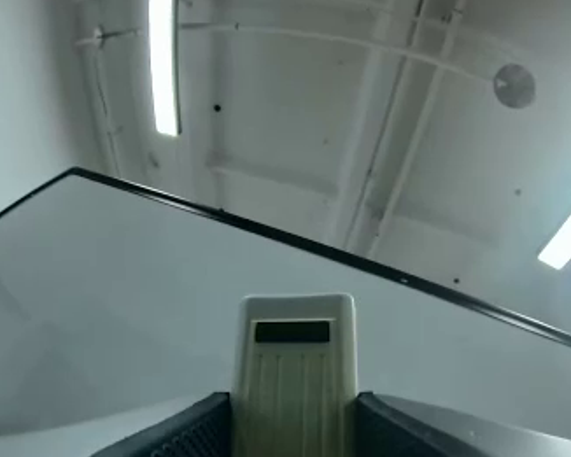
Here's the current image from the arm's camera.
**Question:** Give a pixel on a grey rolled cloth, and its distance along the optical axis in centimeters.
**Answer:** no grey rolled cloth in this image

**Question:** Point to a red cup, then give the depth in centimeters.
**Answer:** no red cup visible

